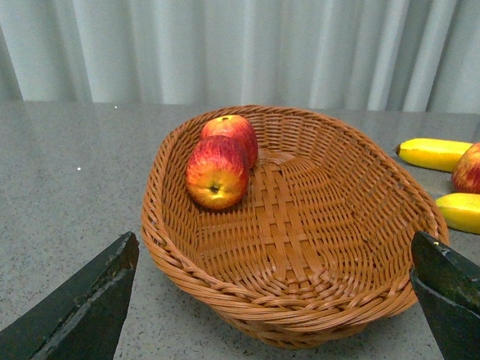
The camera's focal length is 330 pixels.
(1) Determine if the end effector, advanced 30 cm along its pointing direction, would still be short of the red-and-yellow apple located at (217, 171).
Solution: No.
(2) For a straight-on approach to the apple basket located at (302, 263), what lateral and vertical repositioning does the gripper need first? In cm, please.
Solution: 4.5 cm to the right; 14.1 cm down.
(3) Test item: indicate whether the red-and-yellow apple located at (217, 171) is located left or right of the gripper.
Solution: Left.
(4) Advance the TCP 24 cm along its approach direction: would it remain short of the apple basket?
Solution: No.
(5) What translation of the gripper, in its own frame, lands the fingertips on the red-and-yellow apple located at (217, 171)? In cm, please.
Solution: 3.0 cm to the left; 9.0 cm down; 19.3 cm forward.
